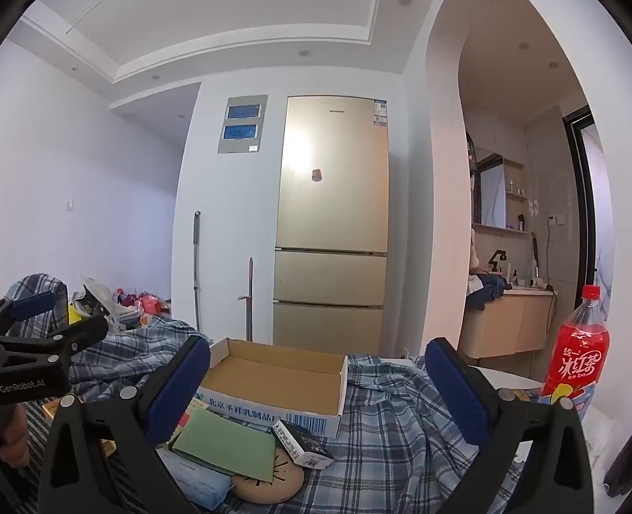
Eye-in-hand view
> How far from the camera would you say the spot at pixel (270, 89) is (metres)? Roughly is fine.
Approximately 1.7 m
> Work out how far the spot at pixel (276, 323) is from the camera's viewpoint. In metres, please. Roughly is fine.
Approximately 1.2 m
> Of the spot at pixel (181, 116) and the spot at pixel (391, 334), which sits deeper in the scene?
The spot at pixel (181, 116)
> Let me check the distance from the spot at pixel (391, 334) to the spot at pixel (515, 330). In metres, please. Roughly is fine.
Approximately 0.9 m
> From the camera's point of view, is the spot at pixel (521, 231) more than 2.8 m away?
No
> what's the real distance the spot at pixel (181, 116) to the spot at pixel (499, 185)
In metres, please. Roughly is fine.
Approximately 3.3 m
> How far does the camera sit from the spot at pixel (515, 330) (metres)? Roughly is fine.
Approximately 1.2 m
